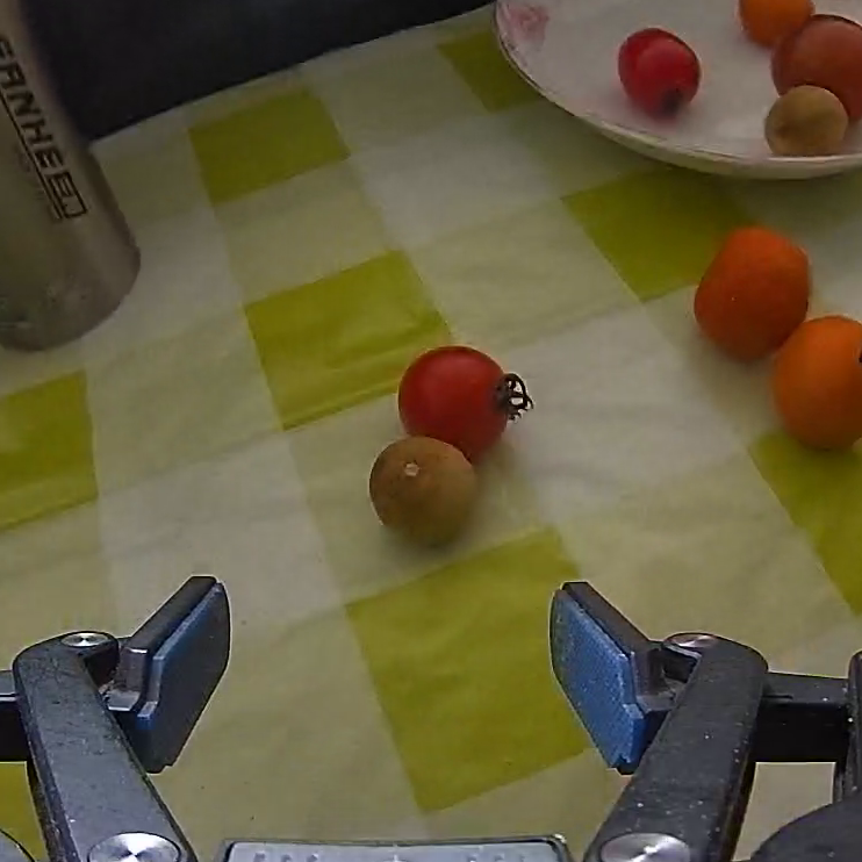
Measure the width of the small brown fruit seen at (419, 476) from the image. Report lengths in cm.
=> About 2.5 centimetres, judging by the image.
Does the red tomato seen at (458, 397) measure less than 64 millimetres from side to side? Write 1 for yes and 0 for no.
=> 1
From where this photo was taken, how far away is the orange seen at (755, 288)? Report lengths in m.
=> About 0.215 metres from the camera.
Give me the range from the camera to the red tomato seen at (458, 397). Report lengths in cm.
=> It's roughly 21.2 centimetres from the lens.
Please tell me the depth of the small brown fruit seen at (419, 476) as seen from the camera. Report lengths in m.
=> The depth is 0.200 metres.
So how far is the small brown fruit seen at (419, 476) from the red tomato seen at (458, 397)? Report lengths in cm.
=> It's about 2.4 centimetres.
